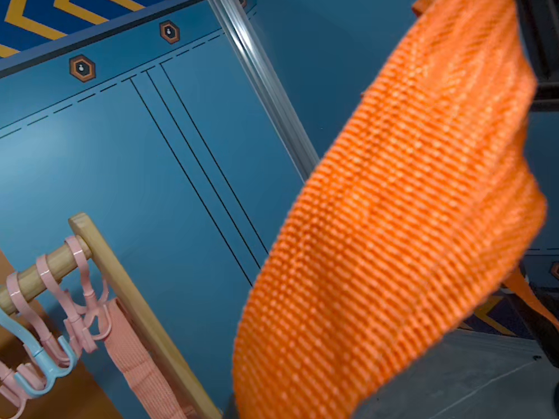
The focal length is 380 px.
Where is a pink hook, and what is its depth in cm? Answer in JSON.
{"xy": [19, 302], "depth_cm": 37.5}
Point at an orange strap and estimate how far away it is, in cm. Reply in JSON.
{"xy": [415, 218], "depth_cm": 6.5}
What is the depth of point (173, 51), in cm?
75.8
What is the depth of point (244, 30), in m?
0.815
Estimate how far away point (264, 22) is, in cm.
79.6
